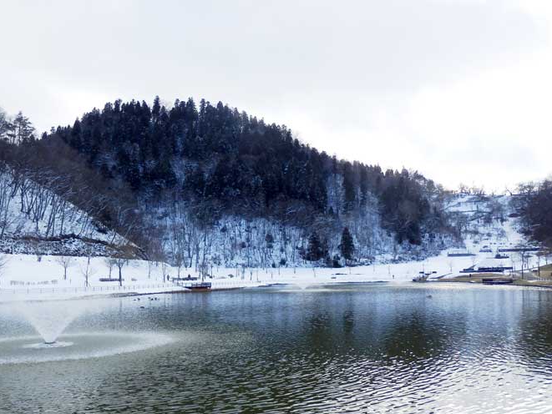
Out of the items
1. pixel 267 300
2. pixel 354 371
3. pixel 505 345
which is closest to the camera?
pixel 354 371

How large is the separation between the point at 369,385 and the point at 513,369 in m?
9.11

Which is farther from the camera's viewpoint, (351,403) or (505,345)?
(505,345)

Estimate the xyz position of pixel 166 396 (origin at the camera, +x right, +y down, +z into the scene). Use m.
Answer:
(-5.07, 8.77, 23.36)

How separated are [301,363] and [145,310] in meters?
35.4

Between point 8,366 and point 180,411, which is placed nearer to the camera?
point 180,411

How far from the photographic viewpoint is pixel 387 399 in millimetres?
22546

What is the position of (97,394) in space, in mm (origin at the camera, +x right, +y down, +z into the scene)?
(-8450, 8872, 23787)

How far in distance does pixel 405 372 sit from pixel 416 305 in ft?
131

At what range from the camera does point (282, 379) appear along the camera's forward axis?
26395 mm

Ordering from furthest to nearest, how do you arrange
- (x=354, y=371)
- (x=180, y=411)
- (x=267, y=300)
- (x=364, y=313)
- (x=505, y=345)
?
(x=267, y=300) > (x=364, y=313) > (x=505, y=345) > (x=354, y=371) > (x=180, y=411)

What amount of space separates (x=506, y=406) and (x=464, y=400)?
169cm

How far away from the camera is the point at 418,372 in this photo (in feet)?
90.5

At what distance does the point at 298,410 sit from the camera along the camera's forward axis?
21.0 metres

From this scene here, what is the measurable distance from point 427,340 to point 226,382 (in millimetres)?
18582

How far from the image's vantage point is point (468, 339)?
38.3m

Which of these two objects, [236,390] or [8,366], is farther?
[8,366]

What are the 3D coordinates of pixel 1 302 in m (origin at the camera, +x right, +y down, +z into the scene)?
(-37.50, 13.08, 68.47)

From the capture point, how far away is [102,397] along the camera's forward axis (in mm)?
23200

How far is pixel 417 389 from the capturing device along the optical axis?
79.3 feet

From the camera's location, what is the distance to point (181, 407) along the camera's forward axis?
70.7 feet

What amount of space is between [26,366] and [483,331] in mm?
34036

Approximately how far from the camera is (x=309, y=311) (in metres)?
59.9
